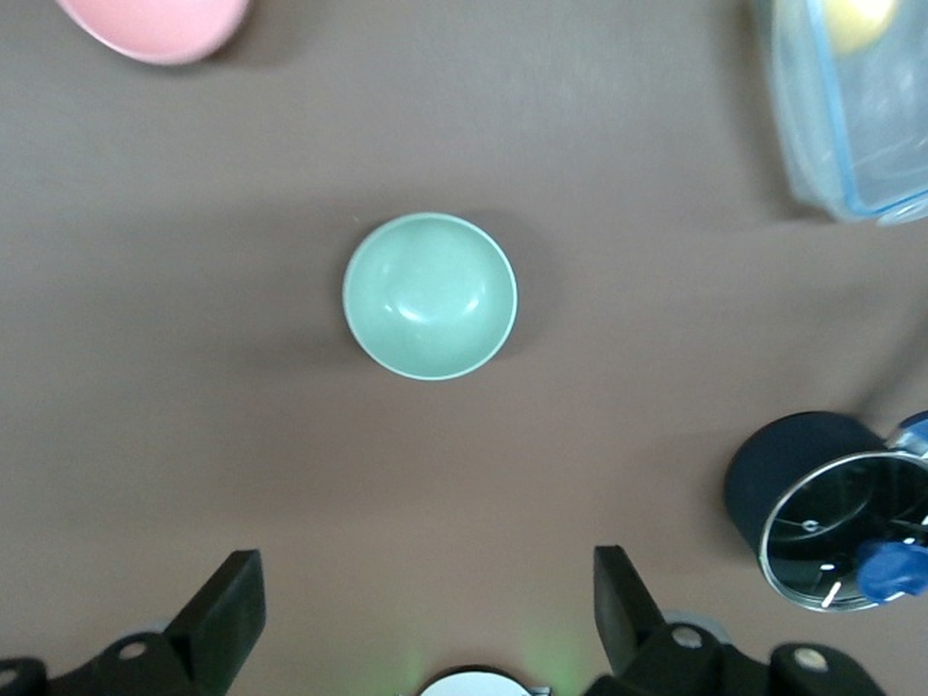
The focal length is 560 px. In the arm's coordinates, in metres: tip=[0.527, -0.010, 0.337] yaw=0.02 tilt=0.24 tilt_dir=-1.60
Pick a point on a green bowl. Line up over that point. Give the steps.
Green bowl: pixel (429, 297)
Where the gripper would land: (455, 281)
Gap right in the picture ≈ -0.022 m
Gap up in the picture ≈ -0.015 m
Picture right, in the arm's axes = (cos(yaw), sin(yaw)) = (cos(0.02), sin(0.02)) = (1.000, 0.020)
Picture up, in the arm's axes = (-sin(yaw), cos(yaw)) = (-0.020, 1.000)
Move = gap right × picture right + gap up × picture up = -0.022 × (1.000, 0.020) + (-0.015) × (-0.020, 1.000) = (-0.022, -0.015) m
Target = tip + move = (0.527, -0.010) + (-0.022, -0.015) = (0.505, -0.025) m
Length of the move = √((-0.022)² + (-0.015)²) = 0.027 m
Lined up to begin with (within 0.02 m)? 0.027 ≥ 0.02, so no
